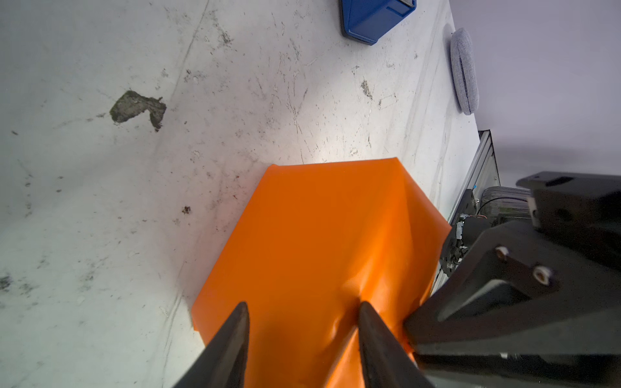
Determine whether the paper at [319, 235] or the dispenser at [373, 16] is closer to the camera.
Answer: the paper
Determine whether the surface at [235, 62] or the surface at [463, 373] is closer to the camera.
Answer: the surface at [463, 373]
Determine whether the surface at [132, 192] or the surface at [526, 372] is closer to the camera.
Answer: the surface at [526, 372]
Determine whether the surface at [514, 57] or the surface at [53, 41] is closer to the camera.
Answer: the surface at [53, 41]
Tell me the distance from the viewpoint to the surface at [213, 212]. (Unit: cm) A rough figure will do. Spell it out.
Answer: eighteen centimetres
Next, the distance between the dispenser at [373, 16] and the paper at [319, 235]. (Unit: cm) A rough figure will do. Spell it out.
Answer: twenty-four centimetres
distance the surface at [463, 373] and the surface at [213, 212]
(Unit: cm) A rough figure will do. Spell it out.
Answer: eighteen centimetres
